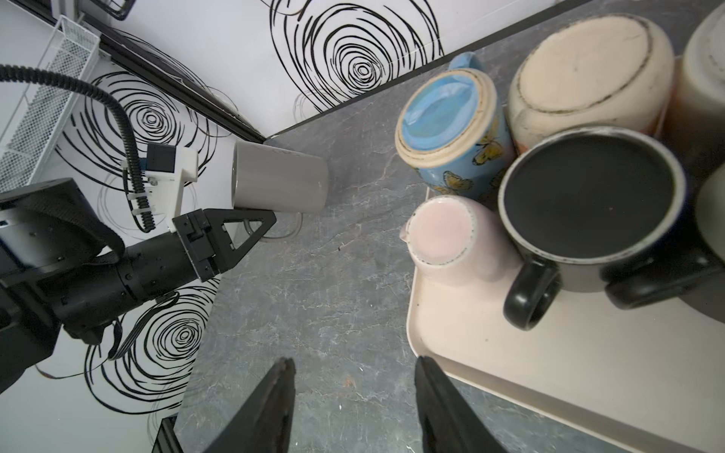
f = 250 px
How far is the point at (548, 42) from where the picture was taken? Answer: 0.183 metres
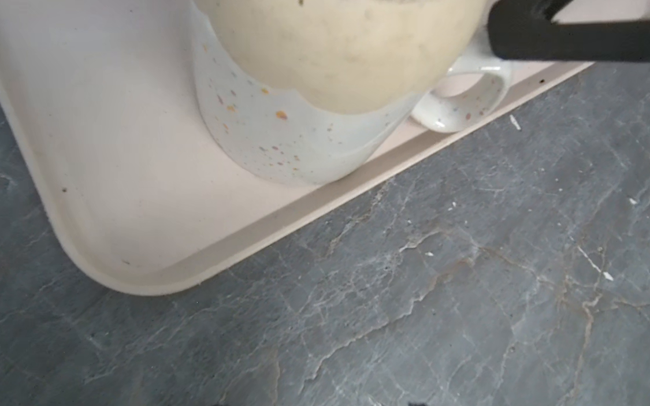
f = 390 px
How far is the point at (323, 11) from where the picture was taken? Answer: 0.080 metres
